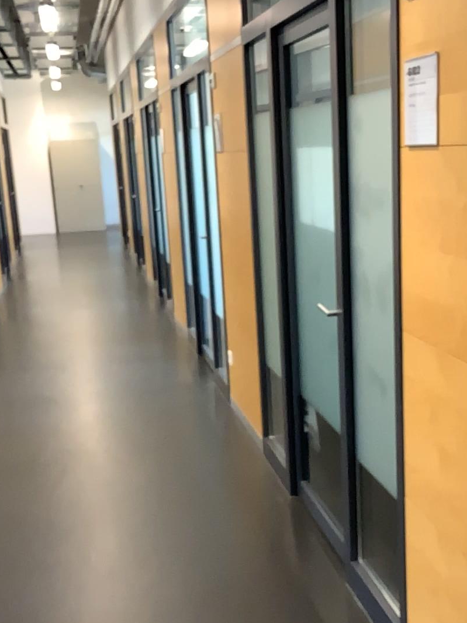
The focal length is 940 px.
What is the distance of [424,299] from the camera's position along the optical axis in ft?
7.60

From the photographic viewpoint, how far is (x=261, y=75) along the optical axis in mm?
4254

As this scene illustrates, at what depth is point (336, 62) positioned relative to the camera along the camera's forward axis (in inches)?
122

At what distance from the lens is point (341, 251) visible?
3.12 metres

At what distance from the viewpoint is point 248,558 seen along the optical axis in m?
3.69

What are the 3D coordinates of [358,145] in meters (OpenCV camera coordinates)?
(0.40, -0.53, 3.07)

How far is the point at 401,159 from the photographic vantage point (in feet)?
8.16

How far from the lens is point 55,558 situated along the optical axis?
3.76m

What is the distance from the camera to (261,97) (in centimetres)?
429

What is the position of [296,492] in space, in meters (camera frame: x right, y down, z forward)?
(0.30, 0.85, 4.36)

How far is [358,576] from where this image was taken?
3.47 metres
